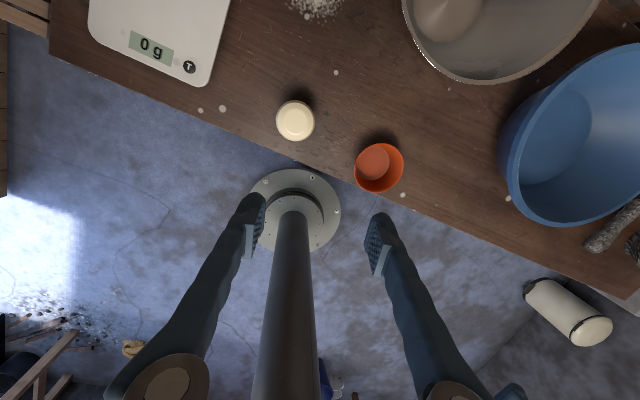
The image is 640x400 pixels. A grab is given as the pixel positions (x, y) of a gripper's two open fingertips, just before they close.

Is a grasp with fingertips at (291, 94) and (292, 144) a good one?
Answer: Yes

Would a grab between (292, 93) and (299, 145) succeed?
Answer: Yes

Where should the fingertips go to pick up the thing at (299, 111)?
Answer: [[270, 115], [319, 125]]

